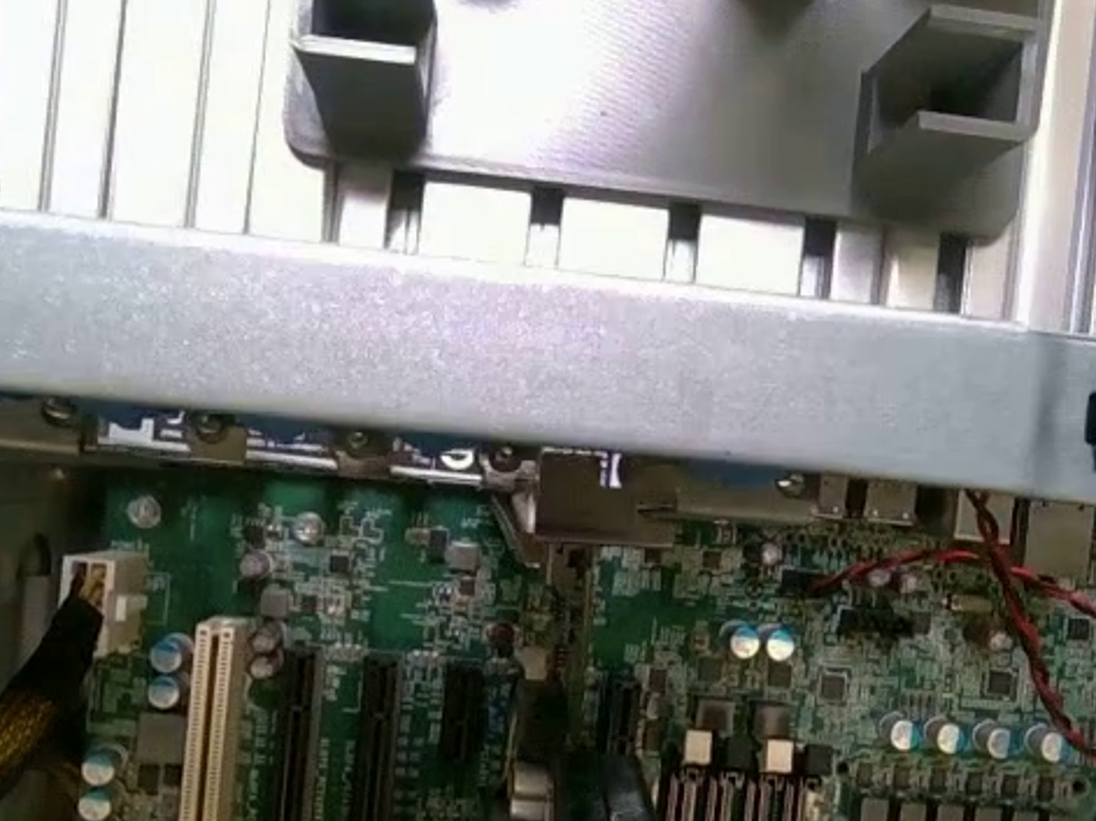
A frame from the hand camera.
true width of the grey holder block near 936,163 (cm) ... 5
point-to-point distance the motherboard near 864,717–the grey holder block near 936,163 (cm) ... 15
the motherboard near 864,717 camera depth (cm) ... 24
